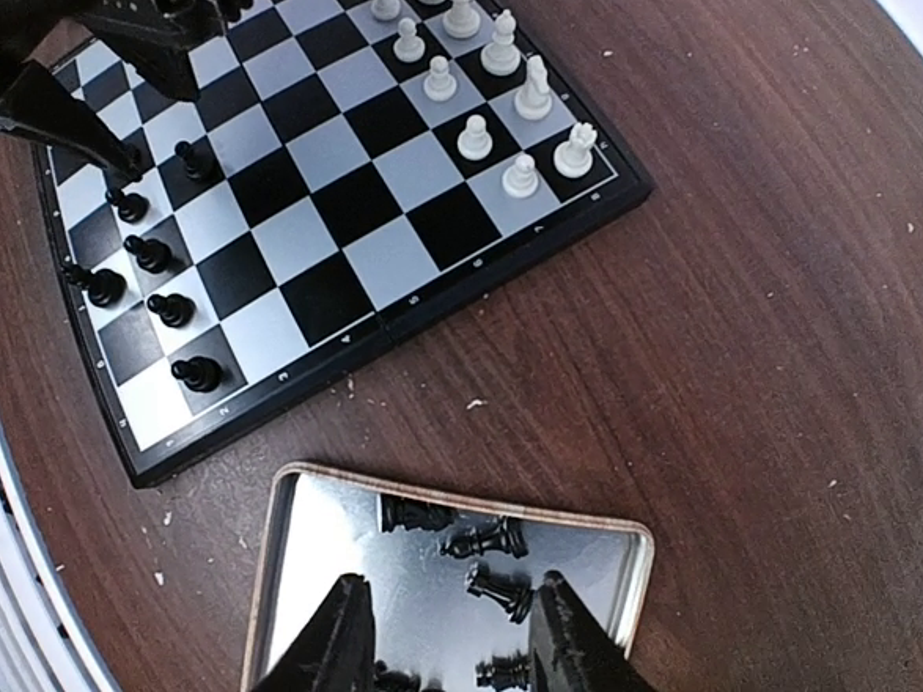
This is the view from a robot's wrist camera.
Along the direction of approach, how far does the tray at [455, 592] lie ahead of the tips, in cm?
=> 8.3
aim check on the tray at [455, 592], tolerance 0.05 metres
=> no
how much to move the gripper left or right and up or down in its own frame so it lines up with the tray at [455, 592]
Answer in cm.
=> 0.4 right and 11.2 down
